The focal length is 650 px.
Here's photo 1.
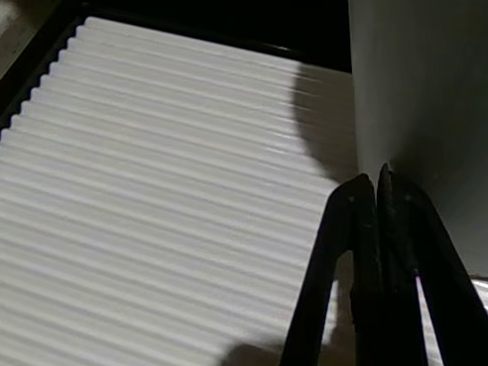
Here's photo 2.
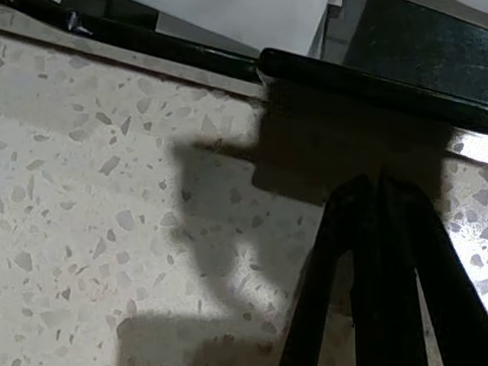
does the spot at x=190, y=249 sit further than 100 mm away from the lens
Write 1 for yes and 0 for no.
1

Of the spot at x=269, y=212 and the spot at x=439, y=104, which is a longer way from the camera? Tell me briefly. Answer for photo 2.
The spot at x=269, y=212.

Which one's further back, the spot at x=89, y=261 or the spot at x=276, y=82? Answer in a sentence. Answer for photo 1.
The spot at x=276, y=82 is further away.

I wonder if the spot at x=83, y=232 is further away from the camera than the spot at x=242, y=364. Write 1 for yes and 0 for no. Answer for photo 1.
1

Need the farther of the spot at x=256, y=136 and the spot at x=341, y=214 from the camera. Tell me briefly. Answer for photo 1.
Farther: the spot at x=256, y=136

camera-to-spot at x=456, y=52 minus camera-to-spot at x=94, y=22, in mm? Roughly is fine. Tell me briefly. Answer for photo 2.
Roughly 21 mm farther from the camera.

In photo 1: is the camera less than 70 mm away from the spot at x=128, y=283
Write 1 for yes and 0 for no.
0

